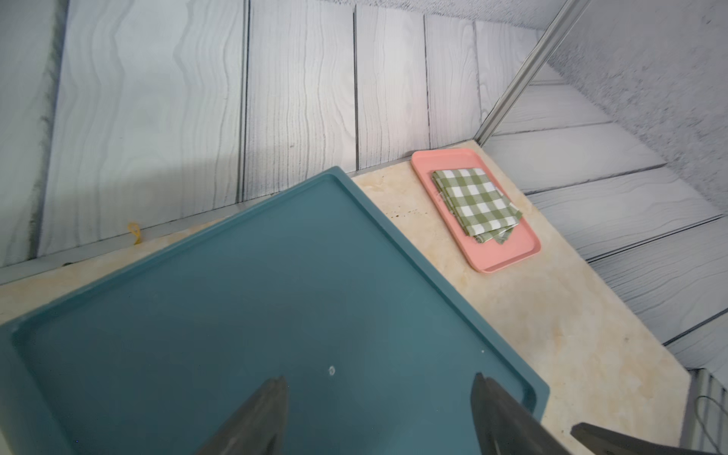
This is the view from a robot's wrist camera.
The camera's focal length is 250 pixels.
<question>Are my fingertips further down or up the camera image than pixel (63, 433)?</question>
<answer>The fingertips are further up in the camera image.</answer>
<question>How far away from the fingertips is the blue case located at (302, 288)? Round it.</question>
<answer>7cm in a straight line.</answer>
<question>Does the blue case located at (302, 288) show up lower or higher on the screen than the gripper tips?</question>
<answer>The blue case located at (302, 288) is higher in the photo.</answer>
